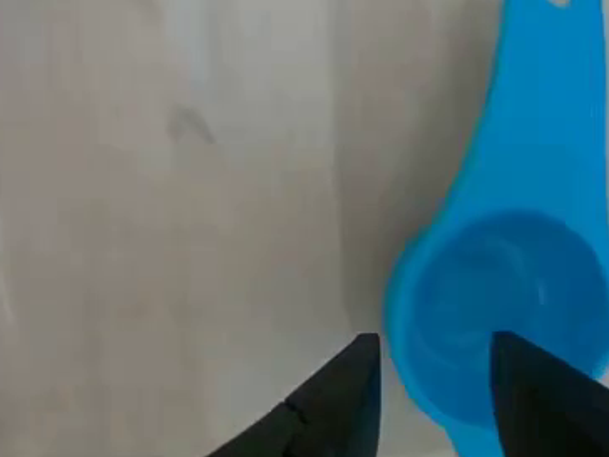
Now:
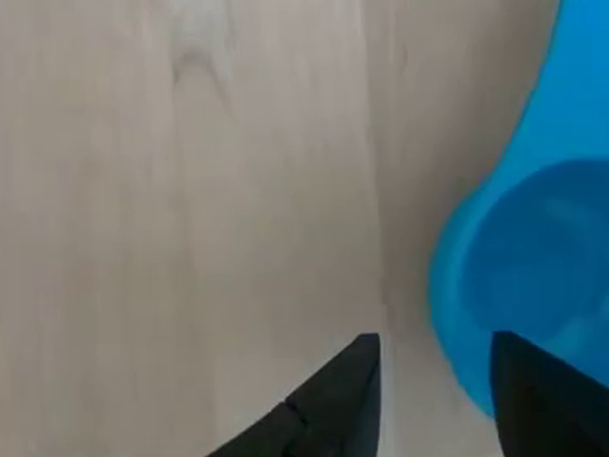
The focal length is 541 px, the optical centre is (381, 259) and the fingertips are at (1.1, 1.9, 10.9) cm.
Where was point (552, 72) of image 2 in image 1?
[484, 145]
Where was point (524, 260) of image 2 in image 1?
[465, 286]
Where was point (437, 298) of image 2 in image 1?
[392, 318]
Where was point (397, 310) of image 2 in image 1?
[358, 326]
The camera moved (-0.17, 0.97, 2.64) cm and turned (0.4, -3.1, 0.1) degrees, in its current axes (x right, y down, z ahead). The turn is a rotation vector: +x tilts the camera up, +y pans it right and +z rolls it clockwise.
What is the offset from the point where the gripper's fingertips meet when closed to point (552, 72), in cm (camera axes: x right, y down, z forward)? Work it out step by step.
In image 1: (484, 145)
Lens distortion: small
Corrected for the turn = (484, 145) rotated by (-0.4, 3.1, -0.1) degrees = (514, 147)
Disparity in y = 147 − 72 = 75 px
Pixels from centre = 147 − 259 = -112 px
Depth = (focal length × move down − pixels from centre × move ahead) ÷ disparity = (541 × 0.97 − (-112) × 2.64) ÷ 75 = (524.77 − (-295.68)) ÷ 75 = 820.45 ÷ 75 = 10.9 cm
Right of the camera = (x − centre x) × depth ÷ focal length = (552 − 381) × 10.9 ÷ 541 = 3.4 cm
Down from the camera = (y − centre y) × depth ÷ focal length = (72 − 259) × 10.9 ÷ 541 = -3.8 cm
From the fingertips = (right, down, depth) − fingertips = (3.4, -3.8, 10.9) − (1.1, 1.9, 10.9) = (2.3, -5.7, 0.0) cm
Between the fingers? no
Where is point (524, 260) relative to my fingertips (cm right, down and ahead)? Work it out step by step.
In image 1: (465, 286)
Lens distortion: small
Corrected for the turn = (465, 286) rotated by (-0.4, 3.1, -0.1) degrees = (495, 290)
Disparity in y = 290 − 260 = 30 px
Pixels from centre = 290 − 259 = 31 px
Depth = (focal length × move down − pixels from centre × move ahead) ÷ disparity = (541 × 0.97 − 31 × 2.64) ÷ 30 = (524.77 − 81.84) ÷ 30 = 442.93 ÷ 30 = 14.8 cm
Right of the camera = (x − centre x) × depth ÷ focal length = (524 − 381) × 14.8 ÷ 541 = 3.9 cm
Down from the camera = (y − centre y) × depth ÷ focal length = (260 − 259) × 14.8 ÷ 541 = 0.0 cm
From the fingertips = (right, down, depth) − fingertips = (3.9, 0.0, 14.8) − (1.1, 1.9, 10.9) = (2.8, -1.9, 3.9) cm
Between the fingers? no
